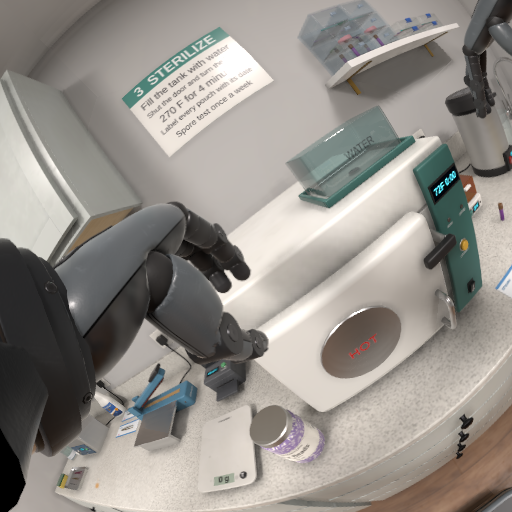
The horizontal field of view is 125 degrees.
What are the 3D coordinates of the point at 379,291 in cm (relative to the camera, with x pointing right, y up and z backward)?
(14.4, -4.1, -24.7)

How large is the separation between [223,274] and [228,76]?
2.341 feet

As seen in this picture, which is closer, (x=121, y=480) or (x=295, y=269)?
(x=295, y=269)

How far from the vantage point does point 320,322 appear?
0.25 metres

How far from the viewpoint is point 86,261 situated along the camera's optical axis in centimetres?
5.8

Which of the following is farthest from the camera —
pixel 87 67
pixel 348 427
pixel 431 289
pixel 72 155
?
pixel 87 67

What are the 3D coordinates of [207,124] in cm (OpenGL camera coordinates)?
(-15.1, 40.9, -64.3)

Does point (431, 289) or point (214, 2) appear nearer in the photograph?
point (431, 289)

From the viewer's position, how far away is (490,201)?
1.419ft

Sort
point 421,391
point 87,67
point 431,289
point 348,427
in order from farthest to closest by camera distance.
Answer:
point 87,67
point 348,427
point 421,391
point 431,289

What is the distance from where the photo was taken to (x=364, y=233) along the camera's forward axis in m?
0.26

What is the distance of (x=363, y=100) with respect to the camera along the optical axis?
0.64m

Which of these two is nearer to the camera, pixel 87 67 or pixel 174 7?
pixel 174 7

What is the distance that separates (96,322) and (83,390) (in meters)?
0.02

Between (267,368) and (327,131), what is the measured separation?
2.354ft

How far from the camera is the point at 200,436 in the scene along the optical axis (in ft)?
1.68

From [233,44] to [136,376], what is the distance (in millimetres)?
1398

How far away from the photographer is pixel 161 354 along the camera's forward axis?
889mm

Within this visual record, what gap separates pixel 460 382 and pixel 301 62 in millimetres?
944

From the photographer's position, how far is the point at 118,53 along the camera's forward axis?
519mm

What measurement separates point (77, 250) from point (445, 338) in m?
0.52

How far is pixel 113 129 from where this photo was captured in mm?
615

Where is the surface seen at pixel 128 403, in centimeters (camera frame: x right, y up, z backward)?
(-66.5, -77.0, -93.2)
